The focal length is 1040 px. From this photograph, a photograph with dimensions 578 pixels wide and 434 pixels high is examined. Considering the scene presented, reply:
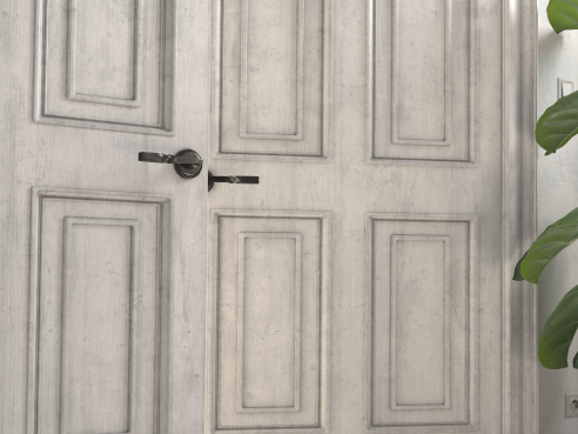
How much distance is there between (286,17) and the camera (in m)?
3.34

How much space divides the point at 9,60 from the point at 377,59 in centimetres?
127

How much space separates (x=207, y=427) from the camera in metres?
3.19

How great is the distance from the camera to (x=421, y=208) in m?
3.34

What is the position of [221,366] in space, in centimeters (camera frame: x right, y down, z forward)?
(-21, 46, 323)

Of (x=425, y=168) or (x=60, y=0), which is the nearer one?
(x=60, y=0)

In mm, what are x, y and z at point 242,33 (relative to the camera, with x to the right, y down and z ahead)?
(-144, -575, 3297)

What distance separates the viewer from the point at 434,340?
3342 millimetres

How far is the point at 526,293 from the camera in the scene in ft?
11.1

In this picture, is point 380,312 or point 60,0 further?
point 380,312

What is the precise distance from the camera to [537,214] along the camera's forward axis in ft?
11.1

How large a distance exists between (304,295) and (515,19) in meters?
1.15

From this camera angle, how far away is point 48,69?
2624mm

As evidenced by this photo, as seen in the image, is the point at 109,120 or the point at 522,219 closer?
the point at 109,120

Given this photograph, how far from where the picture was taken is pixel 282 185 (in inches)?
129

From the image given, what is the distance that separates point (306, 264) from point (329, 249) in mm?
87

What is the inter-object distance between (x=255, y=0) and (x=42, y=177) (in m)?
1.07

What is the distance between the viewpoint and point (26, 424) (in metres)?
2.52

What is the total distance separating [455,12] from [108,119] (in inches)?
51.7

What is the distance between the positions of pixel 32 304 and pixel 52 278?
0.29ft

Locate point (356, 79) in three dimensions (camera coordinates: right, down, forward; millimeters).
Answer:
(217, -439, 3335)
